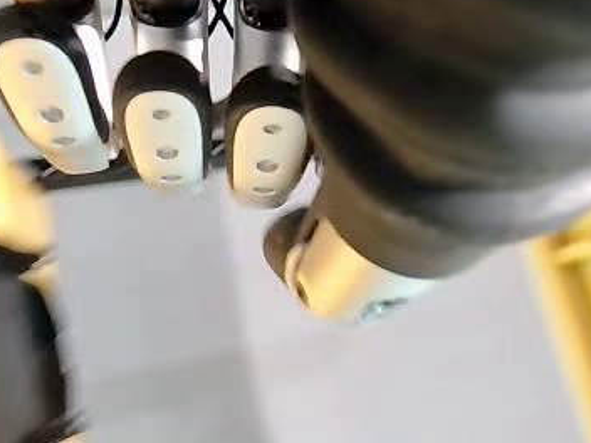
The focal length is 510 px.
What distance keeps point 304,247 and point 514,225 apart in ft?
0.14

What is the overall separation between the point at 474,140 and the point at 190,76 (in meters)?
0.06

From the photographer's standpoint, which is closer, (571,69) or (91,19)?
(571,69)

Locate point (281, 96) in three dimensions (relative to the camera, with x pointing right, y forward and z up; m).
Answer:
(-0.003, 0.109, 0.027)

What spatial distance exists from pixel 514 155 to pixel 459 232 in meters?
0.02

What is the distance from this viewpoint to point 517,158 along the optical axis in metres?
0.07

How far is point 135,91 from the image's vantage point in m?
0.10

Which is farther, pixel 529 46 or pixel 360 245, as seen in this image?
pixel 360 245

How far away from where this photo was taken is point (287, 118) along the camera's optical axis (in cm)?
11.0

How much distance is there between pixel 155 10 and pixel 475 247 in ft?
0.27

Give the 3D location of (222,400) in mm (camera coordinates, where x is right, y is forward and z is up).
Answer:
(-129, 881, -318)

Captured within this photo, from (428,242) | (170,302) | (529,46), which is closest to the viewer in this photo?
(529,46)

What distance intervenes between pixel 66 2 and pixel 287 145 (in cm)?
5.3

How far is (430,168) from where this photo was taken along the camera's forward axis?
7.4cm

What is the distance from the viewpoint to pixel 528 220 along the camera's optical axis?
0.08m

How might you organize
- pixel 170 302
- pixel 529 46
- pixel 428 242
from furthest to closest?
pixel 170 302 > pixel 428 242 > pixel 529 46

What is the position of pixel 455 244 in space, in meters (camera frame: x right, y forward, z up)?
(0.025, 0.084, -0.004)

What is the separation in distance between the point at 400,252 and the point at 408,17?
1.58 inches

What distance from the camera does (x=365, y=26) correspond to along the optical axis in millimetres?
68

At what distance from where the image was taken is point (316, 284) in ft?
0.36

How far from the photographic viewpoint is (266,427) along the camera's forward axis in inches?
34.96

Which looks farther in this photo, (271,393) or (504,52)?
(271,393)

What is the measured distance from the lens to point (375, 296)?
0.337 ft
